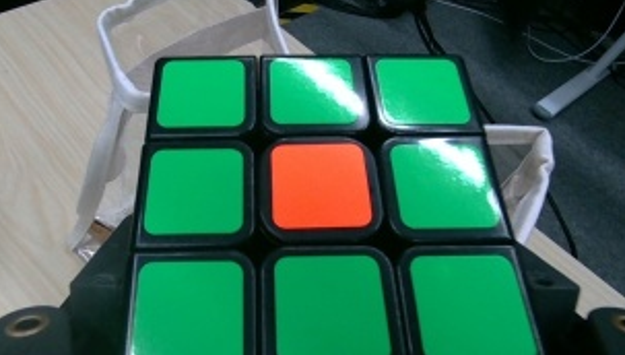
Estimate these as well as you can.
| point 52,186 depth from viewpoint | 0.367 m |
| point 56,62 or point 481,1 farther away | point 481,1 |
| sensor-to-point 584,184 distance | 1.503 m |
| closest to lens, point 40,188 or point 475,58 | point 40,188 |
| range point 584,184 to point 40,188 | 1.572 m |
